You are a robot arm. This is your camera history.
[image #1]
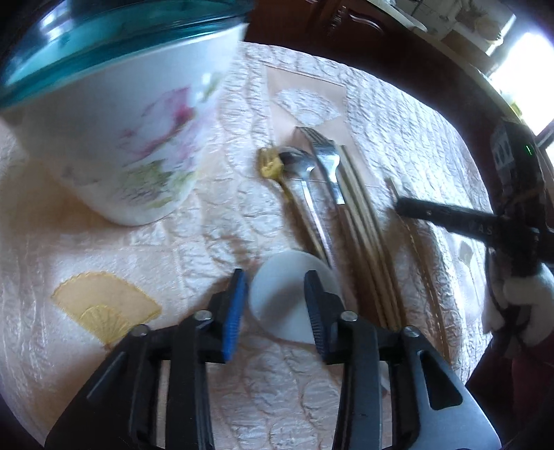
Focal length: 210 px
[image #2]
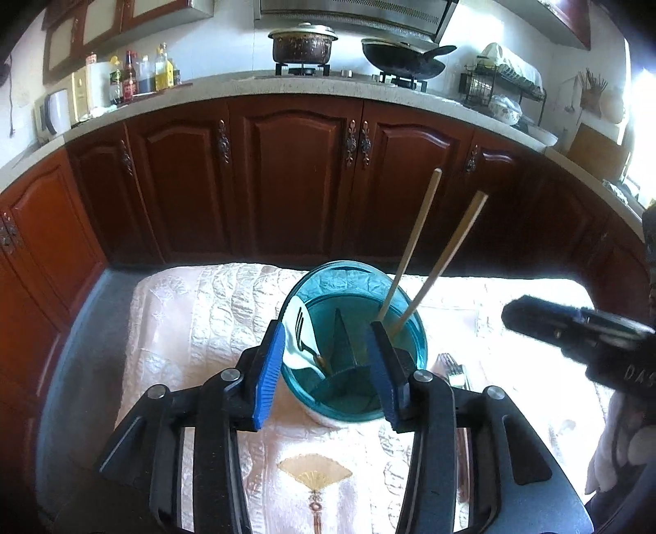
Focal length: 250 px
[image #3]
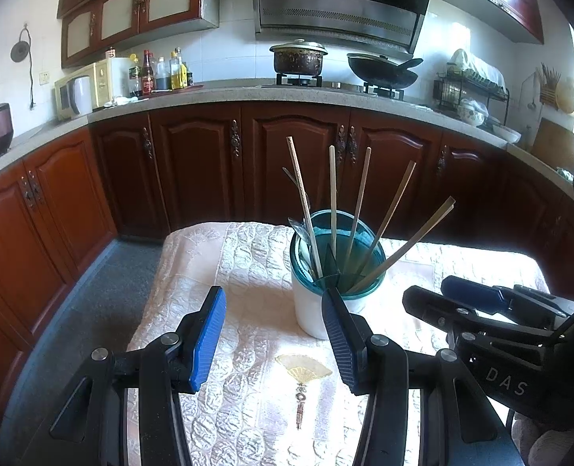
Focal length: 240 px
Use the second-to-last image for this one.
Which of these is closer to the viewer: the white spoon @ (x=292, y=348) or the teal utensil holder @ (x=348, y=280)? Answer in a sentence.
Between the teal utensil holder @ (x=348, y=280) and the white spoon @ (x=292, y=348), the nearer to the camera turns out to be the white spoon.
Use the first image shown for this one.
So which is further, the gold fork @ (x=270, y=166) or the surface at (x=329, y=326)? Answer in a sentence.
Between the gold fork @ (x=270, y=166) and the surface at (x=329, y=326), the more distant from the lens is the gold fork @ (x=270, y=166).
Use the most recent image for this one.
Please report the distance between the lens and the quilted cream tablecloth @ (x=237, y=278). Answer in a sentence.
The estimated depth of the quilted cream tablecloth @ (x=237, y=278) from the camera is 15 inches.
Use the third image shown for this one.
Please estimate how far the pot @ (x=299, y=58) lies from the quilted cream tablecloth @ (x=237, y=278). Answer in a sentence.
The straight-line distance between the pot @ (x=299, y=58) and the quilted cream tablecloth @ (x=237, y=278) is 36 inches.
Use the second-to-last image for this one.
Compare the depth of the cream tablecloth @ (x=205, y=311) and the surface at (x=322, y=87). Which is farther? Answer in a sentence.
Seen from the camera, of the cream tablecloth @ (x=205, y=311) and the surface at (x=322, y=87) the further one is the surface at (x=322, y=87).
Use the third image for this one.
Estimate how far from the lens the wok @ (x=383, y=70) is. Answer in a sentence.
The estimated depth of the wok @ (x=383, y=70) from the camera is 31 inches.
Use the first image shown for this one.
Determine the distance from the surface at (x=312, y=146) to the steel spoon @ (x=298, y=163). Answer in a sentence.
The distance from the surface at (x=312, y=146) to the steel spoon @ (x=298, y=163) is 1 inch.
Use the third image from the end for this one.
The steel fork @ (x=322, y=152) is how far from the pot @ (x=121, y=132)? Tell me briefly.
The pot @ (x=121, y=132) and the steel fork @ (x=322, y=152) are 6 inches apart.
